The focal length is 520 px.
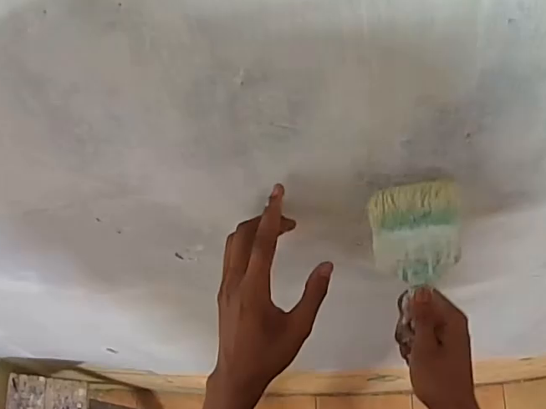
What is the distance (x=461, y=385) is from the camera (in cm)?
41.0

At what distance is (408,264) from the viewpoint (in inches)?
16.01

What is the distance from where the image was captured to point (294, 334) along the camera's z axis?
0.423m

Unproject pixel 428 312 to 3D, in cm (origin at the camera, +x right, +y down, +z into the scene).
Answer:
(12.9, 9.1, 41.1)

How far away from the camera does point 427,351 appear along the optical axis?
40.9 cm

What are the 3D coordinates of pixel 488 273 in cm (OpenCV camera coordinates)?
(26.3, 8.5, 58.8)

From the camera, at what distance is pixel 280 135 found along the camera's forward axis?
14.77 inches

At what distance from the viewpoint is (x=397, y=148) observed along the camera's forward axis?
0.379 metres

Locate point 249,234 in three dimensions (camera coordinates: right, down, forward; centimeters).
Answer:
(-1.9, 2.4, 42.0)

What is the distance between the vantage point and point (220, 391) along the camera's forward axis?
1.369ft

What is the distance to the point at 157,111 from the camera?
13.69 inches

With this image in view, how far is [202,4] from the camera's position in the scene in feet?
0.864
